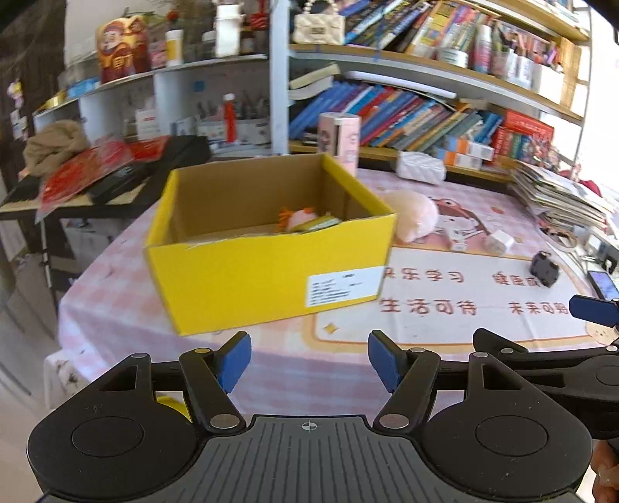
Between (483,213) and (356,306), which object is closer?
(356,306)

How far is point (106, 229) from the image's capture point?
1.016 metres

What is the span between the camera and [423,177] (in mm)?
649

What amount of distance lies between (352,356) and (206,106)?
949 mm

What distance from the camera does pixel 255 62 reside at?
81.4cm

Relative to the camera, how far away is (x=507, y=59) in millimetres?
465

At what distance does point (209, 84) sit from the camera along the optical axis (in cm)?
86.5

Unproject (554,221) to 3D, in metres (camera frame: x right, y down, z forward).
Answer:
(0.606, -0.113, 0.521)

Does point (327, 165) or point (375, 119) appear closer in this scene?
point (327, 165)

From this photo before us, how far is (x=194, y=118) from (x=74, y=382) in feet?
3.881

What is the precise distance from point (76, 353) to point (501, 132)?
1.160 m

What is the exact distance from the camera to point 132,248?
409 mm

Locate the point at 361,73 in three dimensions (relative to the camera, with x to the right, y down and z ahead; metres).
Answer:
(0.129, -0.493, 0.608)

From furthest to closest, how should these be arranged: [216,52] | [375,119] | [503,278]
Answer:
[375,119] → [216,52] → [503,278]

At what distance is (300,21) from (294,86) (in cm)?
18.8

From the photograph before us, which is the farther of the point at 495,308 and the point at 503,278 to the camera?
the point at 503,278

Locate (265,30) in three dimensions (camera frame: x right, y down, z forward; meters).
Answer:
(-0.129, -0.664, 0.601)

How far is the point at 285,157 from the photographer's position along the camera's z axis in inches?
16.12

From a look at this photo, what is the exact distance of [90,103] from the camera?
0.727 m

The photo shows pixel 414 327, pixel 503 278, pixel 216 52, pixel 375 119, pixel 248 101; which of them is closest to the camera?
pixel 414 327

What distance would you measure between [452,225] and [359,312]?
311 millimetres

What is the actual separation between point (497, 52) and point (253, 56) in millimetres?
666

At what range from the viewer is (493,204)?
61.1 centimetres
